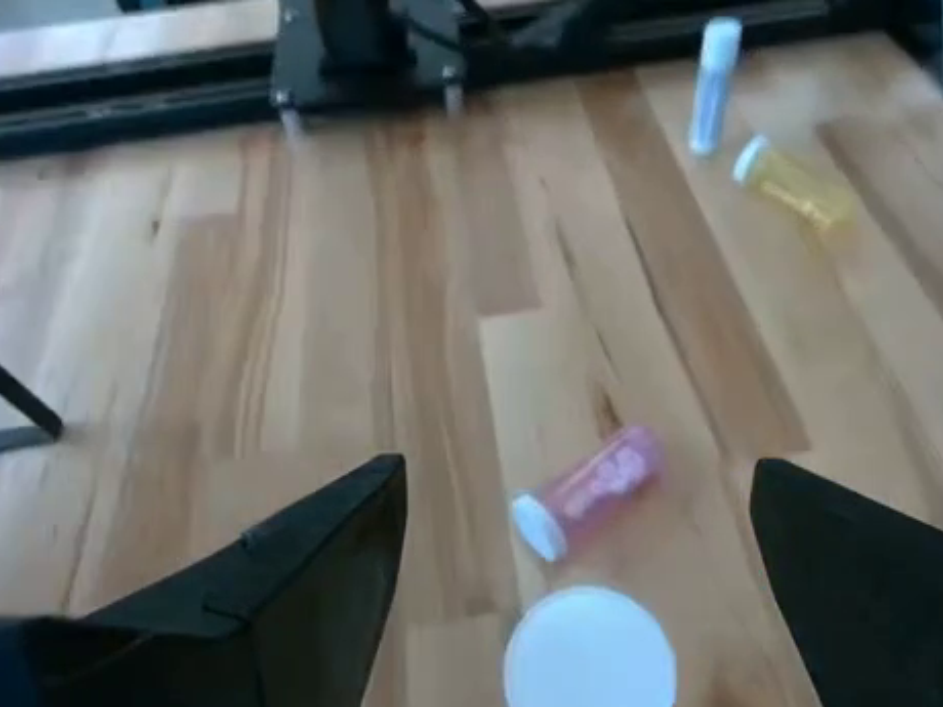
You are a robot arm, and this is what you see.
In the gripper's forward direction, the gap from the tips to the white cap at (589, 660) measures 4.3 centimetres.
The distance from the fingertips to the pink bottle at (587, 492) is 15.6 centimetres.
According to the wrist camera, the white cap at (589, 660) sits relative to the claw's center line at 7.7 centimetres down.
